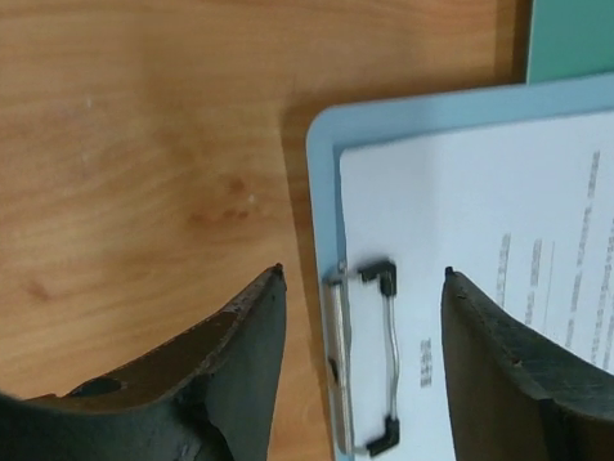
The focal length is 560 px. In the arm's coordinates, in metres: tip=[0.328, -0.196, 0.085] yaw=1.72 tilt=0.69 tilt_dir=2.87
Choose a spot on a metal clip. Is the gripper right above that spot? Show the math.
Metal clip: at (380, 272)
Spot straight below the gripper: (302, 211)
Error right in the picture ~ 0.031 m
Error up in the picture ~ -0.026 m
Picture right, in the arm's axes = (cos(yaw), sin(yaw)) = (cos(1.72), sin(1.72)) = (-0.149, 0.989)
Picture up, in the arm's axes = (-sin(yaw), cos(yaw)) = (-0.989, -0.149)
Move = error right * picture right + error up * picture up = 0.031 * (-0.149, 0.989) + (-0.026) * (-0.989, -0.149) = (0.021, 0.035) m
New position = tip + move = (0.328, -0.196) + (0.021, 0.035) = (0.349, -0.161) m
Length of the move = sqrt(0.021**2 + 0.035**2) = 0.041 m
Lined up (within 0.02 m)? 0.041 >= 0.02, so no
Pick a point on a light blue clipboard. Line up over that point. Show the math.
Light blue clipboard: at (349, 126)
Spot straight below the gripper: (302, 211)
Error right in the picture ~ 0.016 m
Error up in the picture ~ 0.033 m
Picture right, in the arm's axes = (cos(yaw), sin(yaw)) = (cos(1.72), sin(1.72)) = (-0.149, 0.989)
Picture up, in the arm's axes = (-sin(yaw), cos(yaw)) = (-0.989, -0.149)
Move = error right * picture right + error up * picture up = 0.016 * (-0.149, 0.989) + 0.033 * (-0.989, -0.149) = (-0.035, 0.011) m
New position = tip + move = (0.328, -0.196) + (-0.035, 0.011) = (0.293, -0.185) m
Length of the move = sqrt((-0.035)**2 + 0.011**2) = 0.037 m
Lined up before moving (within 0.02 m)? 0.037 >= 0.02, so no
